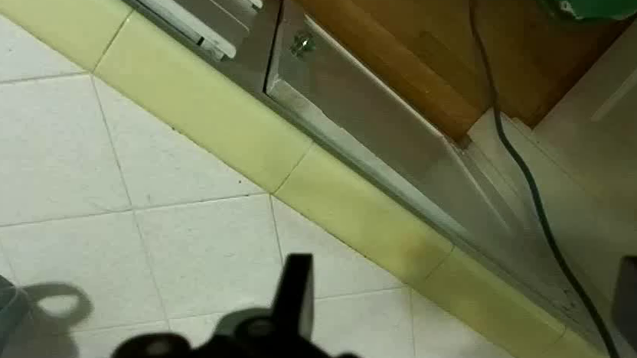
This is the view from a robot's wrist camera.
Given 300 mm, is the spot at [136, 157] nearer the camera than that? nope
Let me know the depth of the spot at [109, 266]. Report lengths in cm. 48 cm
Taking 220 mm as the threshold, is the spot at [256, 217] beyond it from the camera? yep
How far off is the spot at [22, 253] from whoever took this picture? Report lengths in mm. 469 mm
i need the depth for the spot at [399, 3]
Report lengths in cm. 128 cm
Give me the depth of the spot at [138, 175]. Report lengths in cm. 45 cm
